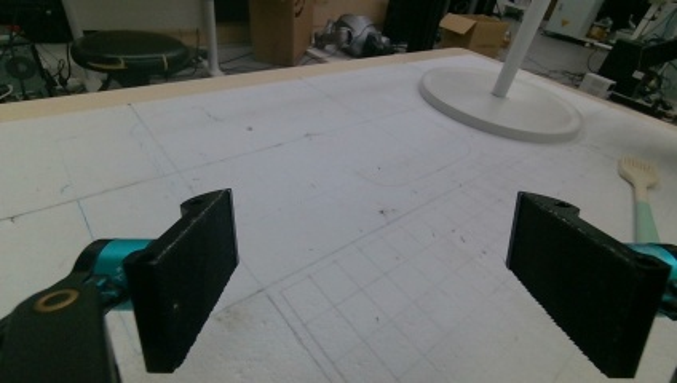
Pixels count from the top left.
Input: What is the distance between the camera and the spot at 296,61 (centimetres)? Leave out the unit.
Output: 248.7
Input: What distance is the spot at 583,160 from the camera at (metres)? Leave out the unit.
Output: 0.370
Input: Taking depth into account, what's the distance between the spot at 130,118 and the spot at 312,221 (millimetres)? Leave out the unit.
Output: 207
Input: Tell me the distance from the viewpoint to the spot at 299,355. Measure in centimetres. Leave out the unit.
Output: 16.3
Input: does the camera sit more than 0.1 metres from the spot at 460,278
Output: Yep.
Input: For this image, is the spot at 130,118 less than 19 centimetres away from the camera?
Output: Nope.
